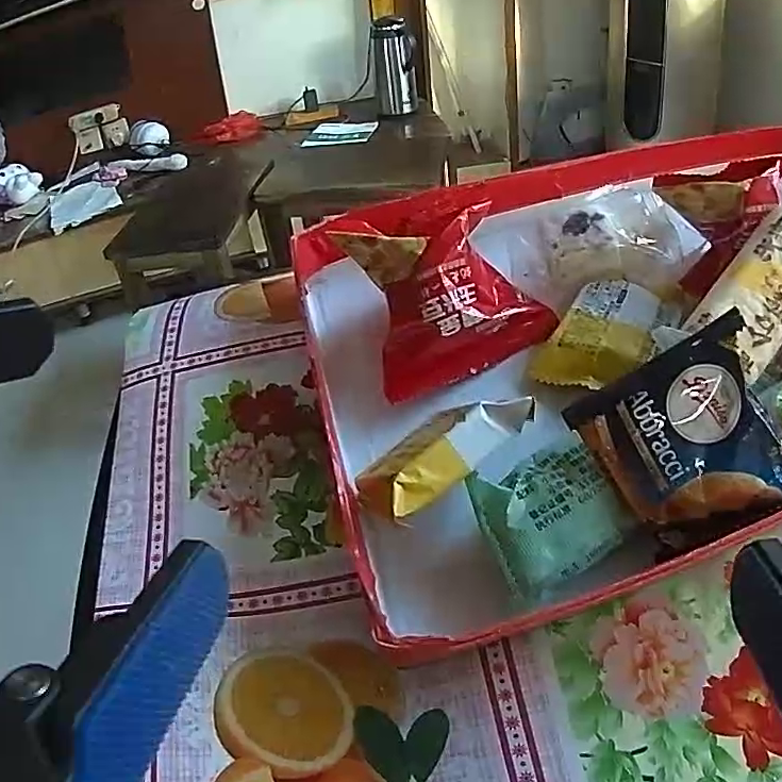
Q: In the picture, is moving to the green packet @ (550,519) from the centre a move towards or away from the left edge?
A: away from
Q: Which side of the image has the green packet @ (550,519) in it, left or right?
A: right
